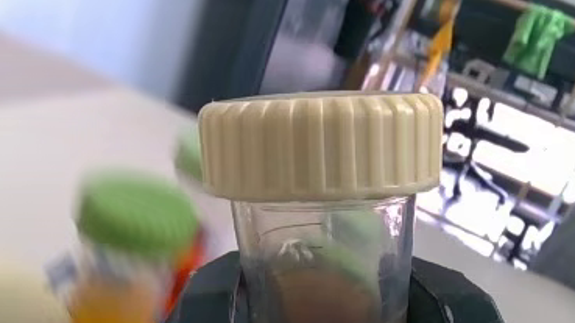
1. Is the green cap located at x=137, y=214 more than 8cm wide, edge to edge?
No
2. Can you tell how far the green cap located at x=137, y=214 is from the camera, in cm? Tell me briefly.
17.4cm, roughly.
